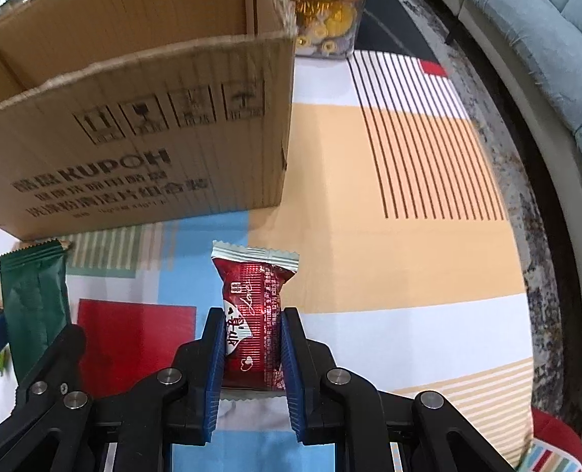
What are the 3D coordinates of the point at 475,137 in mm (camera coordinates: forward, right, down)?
(287, 204, -104)

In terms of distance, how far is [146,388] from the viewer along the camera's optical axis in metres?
0.065

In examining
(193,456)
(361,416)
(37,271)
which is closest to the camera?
(361,416)

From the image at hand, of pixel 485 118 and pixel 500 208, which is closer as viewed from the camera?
pixel 500 208

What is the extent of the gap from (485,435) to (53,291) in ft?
1.036

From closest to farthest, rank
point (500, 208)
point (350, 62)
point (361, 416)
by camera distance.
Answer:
point (361, 416) → point (500, 208) → point (350, 62)

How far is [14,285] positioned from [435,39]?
1431mm

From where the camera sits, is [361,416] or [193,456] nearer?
[361,416]

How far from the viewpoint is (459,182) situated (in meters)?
0.263

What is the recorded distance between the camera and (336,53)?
298 mm

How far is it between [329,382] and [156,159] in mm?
133

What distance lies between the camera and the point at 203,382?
7.3 cm

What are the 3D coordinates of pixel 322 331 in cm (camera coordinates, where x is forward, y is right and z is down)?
(20.7, 2.3, 6.5)

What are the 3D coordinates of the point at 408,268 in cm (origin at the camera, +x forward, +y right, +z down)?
(22.8, 9.0, 2.5)

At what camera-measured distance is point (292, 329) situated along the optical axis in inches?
3.95

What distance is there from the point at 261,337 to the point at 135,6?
248 mm

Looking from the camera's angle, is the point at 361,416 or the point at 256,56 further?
the point at 256,56

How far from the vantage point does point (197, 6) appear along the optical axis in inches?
7.42

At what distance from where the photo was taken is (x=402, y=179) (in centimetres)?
25.7

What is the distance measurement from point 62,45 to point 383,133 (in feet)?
0.990

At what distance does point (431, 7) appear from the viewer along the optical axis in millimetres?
1131

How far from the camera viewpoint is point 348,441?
0.181 ft

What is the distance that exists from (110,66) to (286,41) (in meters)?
0.065
